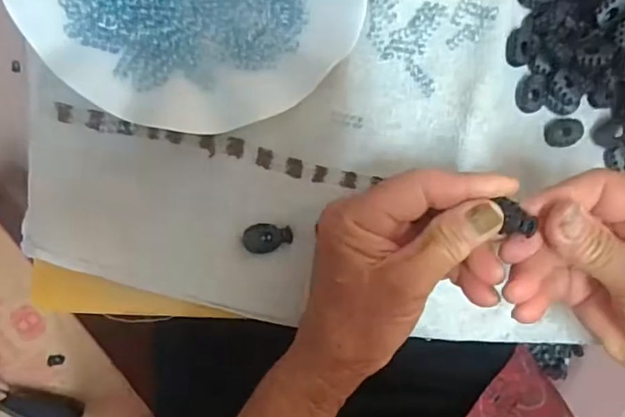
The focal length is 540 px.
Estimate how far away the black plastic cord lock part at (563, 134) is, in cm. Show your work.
Edges: (543, 132), (584, 132)
Actual span ≈ 2.6 cm
Span in pixels = 584 − 543 = 41 px
Depth = focal length × actual span / span in pixels = 540 × 2.6 / 41 = 34.2 cm
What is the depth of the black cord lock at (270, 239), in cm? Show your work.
Edges: (240, 238), (293, 238)
Actual span ≈ 3.1 cm
Span in pixels = 293 − 240 = 53 px
Depth = focal length × actual span / span in pixels = 540 × 3.1 / 53 = 31.6 cm
